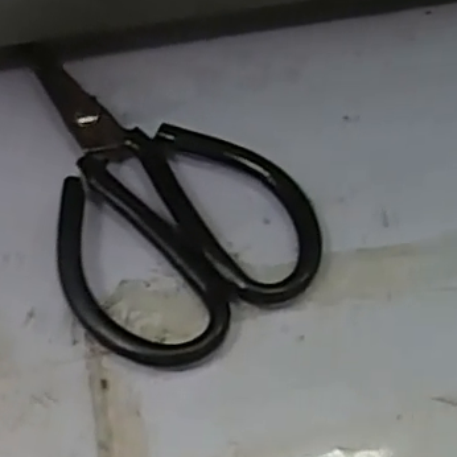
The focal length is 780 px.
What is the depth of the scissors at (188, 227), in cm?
32.4
